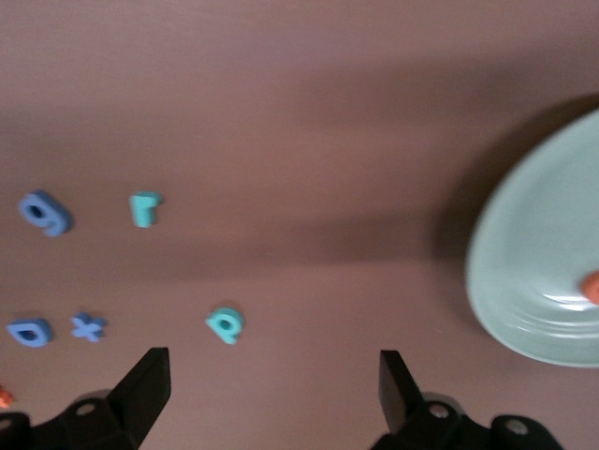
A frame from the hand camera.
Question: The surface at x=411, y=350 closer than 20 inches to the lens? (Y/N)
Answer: Y.

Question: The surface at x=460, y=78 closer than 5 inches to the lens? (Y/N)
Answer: N.

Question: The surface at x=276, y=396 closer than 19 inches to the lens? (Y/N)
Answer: Y.

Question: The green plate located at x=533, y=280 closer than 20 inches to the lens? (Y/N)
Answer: Y.

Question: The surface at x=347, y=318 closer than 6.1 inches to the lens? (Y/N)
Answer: N.

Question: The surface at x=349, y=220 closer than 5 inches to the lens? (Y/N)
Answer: N.

